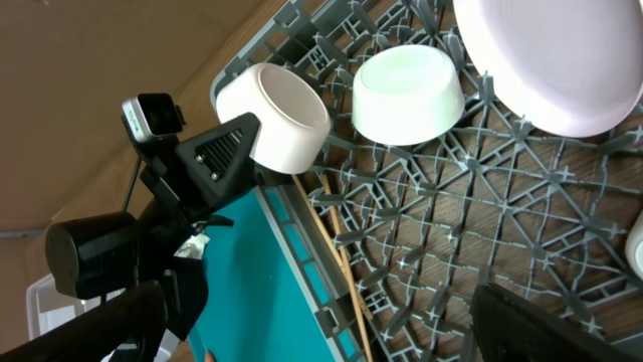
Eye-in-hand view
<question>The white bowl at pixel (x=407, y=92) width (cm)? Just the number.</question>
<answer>10.7</answer>
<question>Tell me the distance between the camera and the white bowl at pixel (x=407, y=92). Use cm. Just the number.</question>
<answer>31.5</answer>
